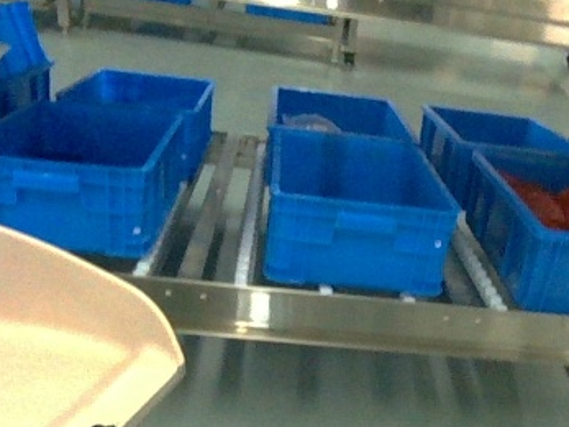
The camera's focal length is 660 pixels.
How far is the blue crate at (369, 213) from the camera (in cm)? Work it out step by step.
Real size ≈ 31.0 cm
Edges: (269, 204), (455, 221)
Apparent size = √((455 - 269)² + (221 - 204)²) = 187 px
Depth = focal length · real size / apparent size = 660 · 31.0 / 187 = 109.4 cm
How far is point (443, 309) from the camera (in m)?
1.134
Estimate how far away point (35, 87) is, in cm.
169.6
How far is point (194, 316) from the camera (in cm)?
111.2
